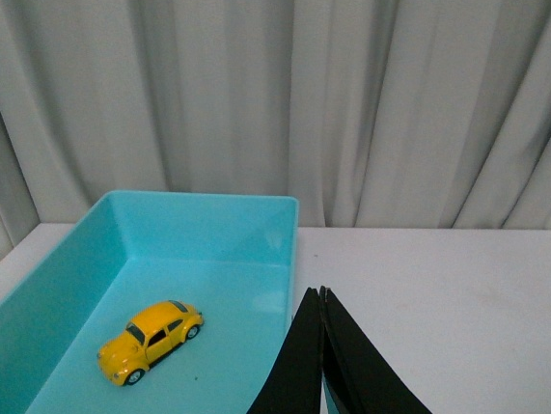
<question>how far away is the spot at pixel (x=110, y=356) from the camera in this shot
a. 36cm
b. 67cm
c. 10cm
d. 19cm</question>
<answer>a. 36cm</answer>
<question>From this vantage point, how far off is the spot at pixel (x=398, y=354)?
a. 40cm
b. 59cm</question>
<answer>a. 40cm</answer>
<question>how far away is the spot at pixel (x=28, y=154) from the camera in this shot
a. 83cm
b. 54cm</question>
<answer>b. 54cm</answer>
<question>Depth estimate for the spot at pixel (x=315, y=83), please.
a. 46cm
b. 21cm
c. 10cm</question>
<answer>a. 46cm</answer>
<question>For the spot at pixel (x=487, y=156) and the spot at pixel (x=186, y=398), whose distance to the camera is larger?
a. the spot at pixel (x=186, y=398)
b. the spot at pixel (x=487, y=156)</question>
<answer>b. the spot at pixel (x=487, y=156)</answer>
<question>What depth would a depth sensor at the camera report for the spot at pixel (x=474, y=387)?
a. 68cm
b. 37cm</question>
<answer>b. 37cm</answer>
